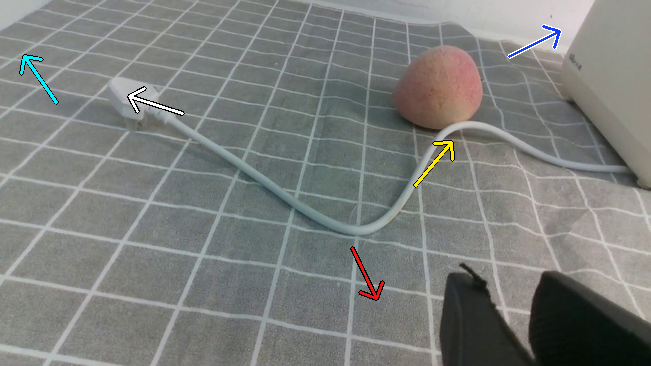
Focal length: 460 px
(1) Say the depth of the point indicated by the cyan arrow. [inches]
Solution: The point indicated by the cyan arrow sits about 15.1 in away.
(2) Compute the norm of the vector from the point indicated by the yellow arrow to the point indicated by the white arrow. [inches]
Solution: They're about 11.0 in apart.
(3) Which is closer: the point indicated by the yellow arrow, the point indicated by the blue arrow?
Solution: I'd say the point indicated by the yellow arrow.
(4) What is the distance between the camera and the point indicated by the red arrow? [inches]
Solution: 10.6 in from the camera.
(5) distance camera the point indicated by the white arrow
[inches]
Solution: The camera is 13.4 in from the point indicated by the white arrow.
